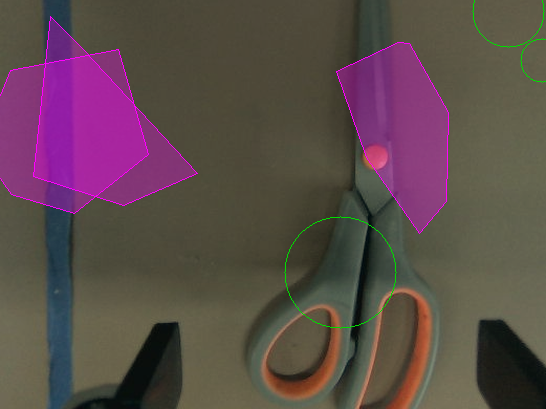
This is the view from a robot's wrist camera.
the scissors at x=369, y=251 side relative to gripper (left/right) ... right
